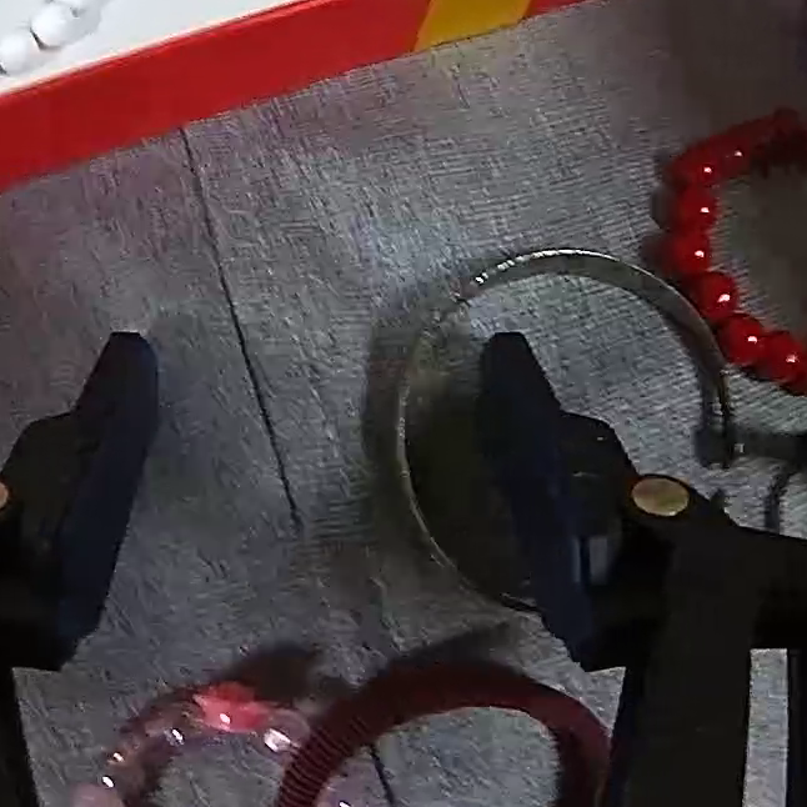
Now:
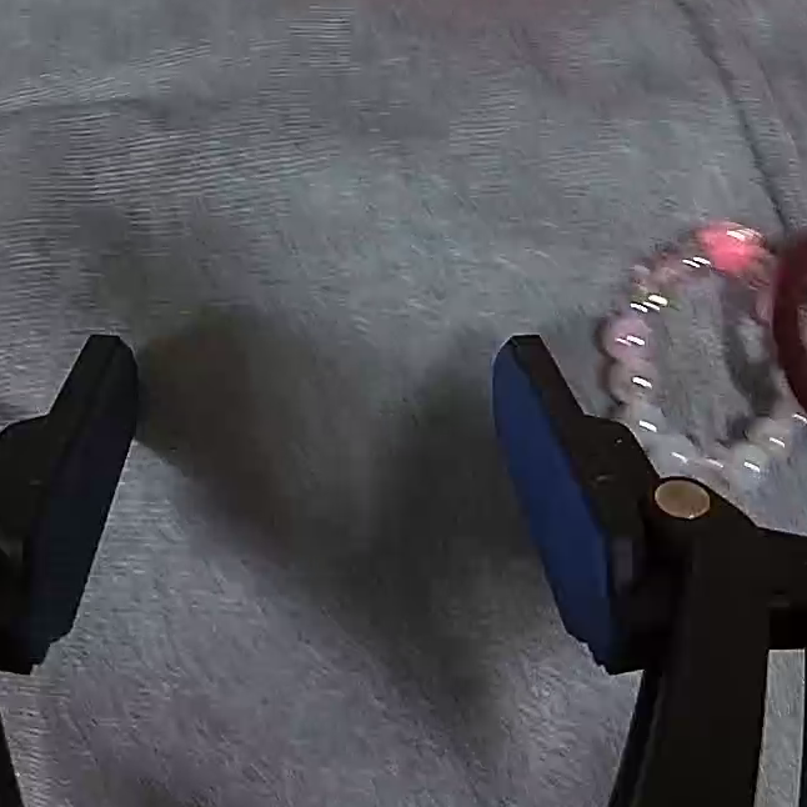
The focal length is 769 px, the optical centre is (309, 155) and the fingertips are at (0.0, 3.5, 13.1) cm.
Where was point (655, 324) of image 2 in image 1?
[130, 800]
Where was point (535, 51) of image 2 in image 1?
[12, 411]
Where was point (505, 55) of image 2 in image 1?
out of view
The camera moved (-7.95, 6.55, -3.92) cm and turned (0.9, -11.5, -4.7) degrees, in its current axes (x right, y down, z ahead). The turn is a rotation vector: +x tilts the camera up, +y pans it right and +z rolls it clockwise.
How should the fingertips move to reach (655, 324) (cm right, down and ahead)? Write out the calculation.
Match in image 1: (130, 800)
Lens distortion: too large to triangulate
Estimated depth ≈ 12.7 cm
Right of the camera ≈ 6.3 cm
Down from the camera ≈ 3.1 cm
From the fingertips = (right, down, depth) - fingertips = (6.3, 3.1, 12.7) - (0.0, 3.5, 13.1) = (6.3, -0.4, -0.4) cm
Between the fingers? no
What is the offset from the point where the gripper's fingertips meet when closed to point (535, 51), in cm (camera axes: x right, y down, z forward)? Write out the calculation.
Match in image 1: (12, 411)
Lens distortion: too large to triangulate
Estimated depth ≈ 16.4 cm
Right of the camera ≈ 5.0 cm
Down from the camera ≈ -2.3 cm
From the fingertips = (right, down, depth) - fingertips = (5.0, -2.3, 16.4) - (0.0, 3.5, 13.1) = (5.0, -5.8, 3.3) cm
Between the fingers? no
